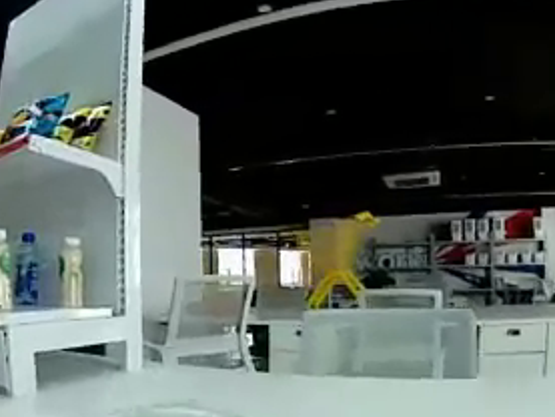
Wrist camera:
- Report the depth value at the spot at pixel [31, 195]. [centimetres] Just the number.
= 103.9
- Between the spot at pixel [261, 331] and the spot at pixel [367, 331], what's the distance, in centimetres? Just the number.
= 147.4
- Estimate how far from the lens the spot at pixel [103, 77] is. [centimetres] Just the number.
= 109.8
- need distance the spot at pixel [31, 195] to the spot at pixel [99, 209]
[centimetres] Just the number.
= 23.5
